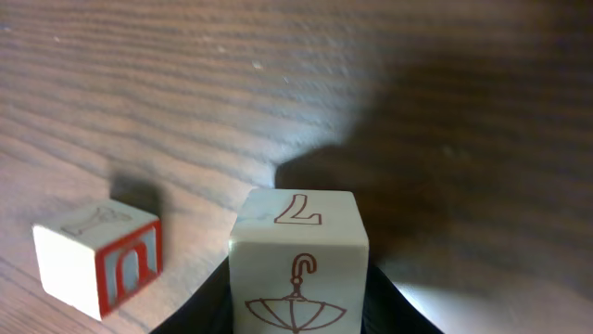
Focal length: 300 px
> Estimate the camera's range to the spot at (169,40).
Around 3.9 in.
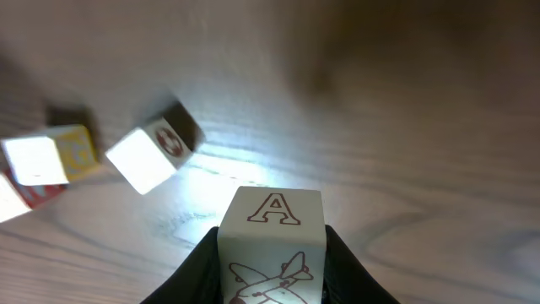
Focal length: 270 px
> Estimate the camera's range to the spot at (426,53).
Around 6.0 in.
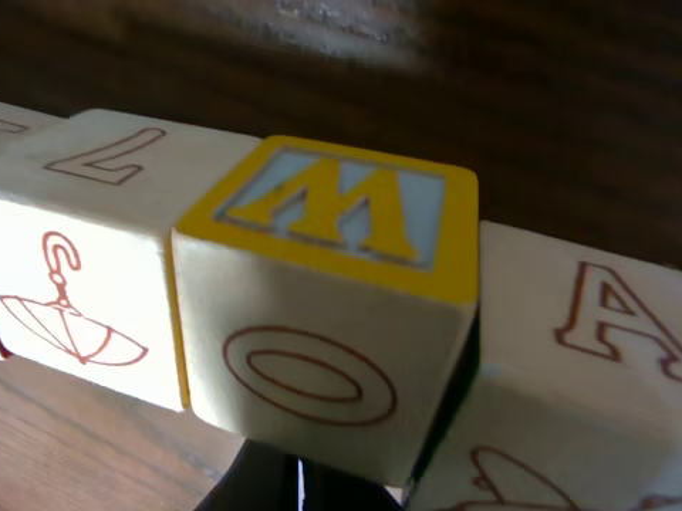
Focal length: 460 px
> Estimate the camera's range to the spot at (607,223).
Around 2.5 in.
